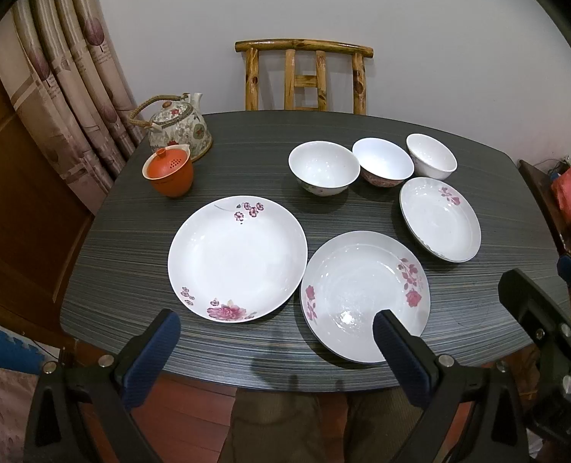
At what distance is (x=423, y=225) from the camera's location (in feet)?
1.109

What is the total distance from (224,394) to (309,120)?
901 mm

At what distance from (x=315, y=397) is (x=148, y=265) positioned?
325 millimetres

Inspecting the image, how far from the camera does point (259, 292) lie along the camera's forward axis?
0.290m

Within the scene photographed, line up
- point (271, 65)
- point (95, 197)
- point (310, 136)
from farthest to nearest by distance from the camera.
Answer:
point (95, 197)
point (271, 65)
point (310, 136)

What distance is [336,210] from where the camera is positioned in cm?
36.4

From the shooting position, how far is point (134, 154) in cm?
48.1

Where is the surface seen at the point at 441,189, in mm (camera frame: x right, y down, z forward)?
(295, -81, 367)

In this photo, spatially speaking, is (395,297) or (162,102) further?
(162,102)

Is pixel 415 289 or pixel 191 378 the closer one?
pixel 191 378

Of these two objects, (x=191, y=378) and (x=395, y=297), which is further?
(x=395, y=297)

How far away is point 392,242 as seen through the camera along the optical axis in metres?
0.298

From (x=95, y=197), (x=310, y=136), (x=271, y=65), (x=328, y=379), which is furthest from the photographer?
(x=95, y=197)

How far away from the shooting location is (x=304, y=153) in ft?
1.234

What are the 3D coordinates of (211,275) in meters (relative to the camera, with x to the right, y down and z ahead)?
(-0.099, 0.059, 0.301)

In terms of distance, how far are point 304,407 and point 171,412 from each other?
716mm

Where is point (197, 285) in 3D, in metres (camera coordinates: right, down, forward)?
(-0.117, 0.071, 0.288)

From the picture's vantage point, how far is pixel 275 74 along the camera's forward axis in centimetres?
65.0

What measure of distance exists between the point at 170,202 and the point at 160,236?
0.234ft

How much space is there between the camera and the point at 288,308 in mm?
282

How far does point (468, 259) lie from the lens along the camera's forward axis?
27.8 centimetres

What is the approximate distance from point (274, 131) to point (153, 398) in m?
1.008

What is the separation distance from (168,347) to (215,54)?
81.8 cm
